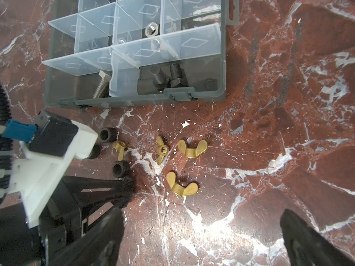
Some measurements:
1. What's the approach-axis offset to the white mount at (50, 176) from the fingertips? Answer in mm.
Roughly 44 millimetres.
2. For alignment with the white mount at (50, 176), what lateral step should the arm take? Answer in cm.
Left 12.7 centimetres.
